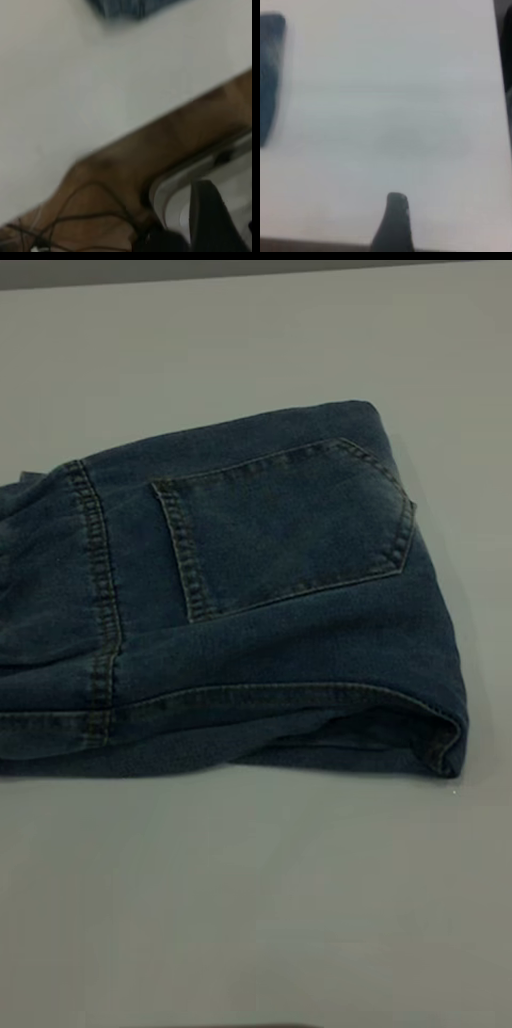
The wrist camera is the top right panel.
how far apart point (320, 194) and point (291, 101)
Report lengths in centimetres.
Roughly 16.4 centimetres.
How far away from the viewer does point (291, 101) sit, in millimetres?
Looks like 513 millimetres.
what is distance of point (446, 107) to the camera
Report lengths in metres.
I'd say 0.519 metres.
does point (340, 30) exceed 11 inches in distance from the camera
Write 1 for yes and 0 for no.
1
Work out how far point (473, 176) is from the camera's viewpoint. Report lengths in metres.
Roughly 0.469 metres.
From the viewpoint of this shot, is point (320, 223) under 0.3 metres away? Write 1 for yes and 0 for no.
0
